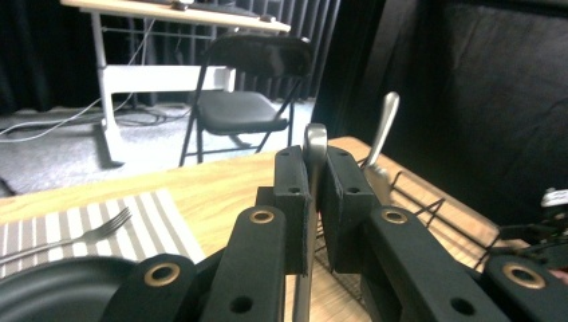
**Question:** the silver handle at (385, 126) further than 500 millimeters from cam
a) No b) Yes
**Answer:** a

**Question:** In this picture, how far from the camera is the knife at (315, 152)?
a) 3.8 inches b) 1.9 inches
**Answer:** a

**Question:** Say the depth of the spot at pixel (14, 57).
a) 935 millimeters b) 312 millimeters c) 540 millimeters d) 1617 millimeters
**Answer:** d

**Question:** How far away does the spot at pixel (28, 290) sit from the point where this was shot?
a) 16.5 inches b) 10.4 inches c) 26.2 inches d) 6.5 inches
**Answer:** b

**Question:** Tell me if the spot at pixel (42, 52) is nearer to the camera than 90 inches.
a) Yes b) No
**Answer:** a

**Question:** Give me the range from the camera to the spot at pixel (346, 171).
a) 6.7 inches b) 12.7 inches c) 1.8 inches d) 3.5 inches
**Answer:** d

